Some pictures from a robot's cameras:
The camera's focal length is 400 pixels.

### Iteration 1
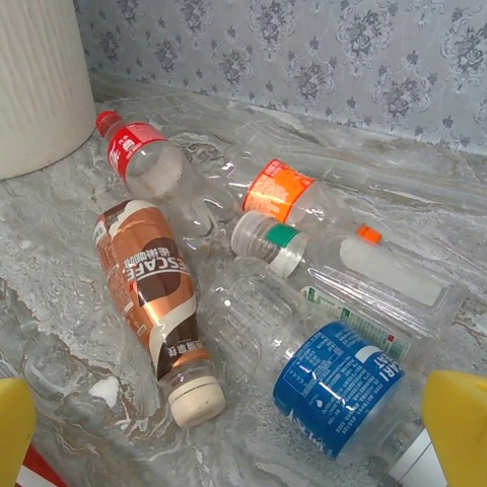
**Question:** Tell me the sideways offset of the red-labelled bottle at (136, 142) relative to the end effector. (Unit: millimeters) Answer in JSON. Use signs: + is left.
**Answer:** {"left_mm": 82}


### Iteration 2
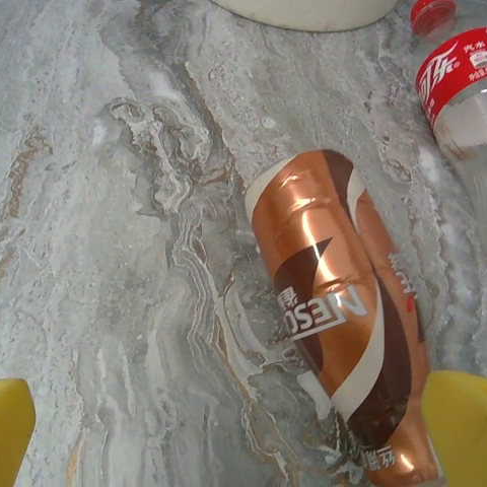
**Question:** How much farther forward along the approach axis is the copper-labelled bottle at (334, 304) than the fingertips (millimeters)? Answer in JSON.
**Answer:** {"result_mm": 58}


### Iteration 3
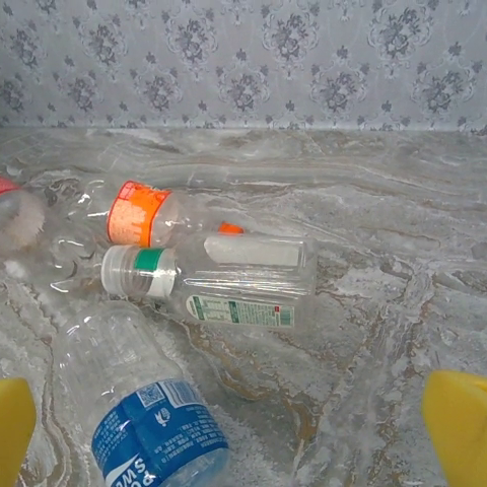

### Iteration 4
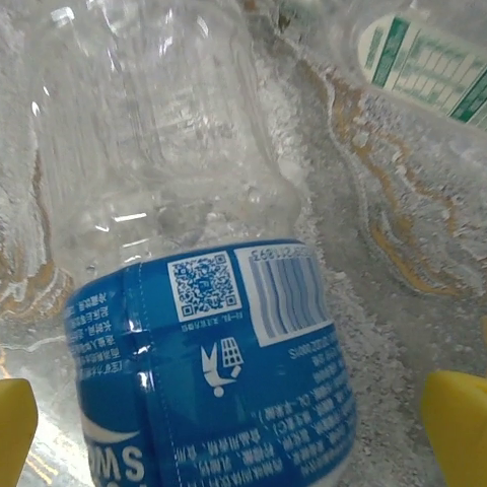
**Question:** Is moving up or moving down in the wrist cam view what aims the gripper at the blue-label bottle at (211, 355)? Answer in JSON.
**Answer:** {"result": "up"}

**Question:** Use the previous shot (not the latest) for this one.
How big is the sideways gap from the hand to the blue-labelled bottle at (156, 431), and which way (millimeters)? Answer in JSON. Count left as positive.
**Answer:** {"left_mm": 33}

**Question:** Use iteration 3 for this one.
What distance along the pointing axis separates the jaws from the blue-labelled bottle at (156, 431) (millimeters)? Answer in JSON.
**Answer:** {"result_mm": 65}

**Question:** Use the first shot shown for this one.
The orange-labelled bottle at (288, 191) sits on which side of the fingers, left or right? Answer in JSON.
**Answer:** {"result": "right"}

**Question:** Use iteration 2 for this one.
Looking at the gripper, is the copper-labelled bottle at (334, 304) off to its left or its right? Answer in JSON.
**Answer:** {"result": "right"}

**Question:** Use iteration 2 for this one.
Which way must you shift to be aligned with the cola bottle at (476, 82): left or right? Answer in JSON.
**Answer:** {"result": "right"}

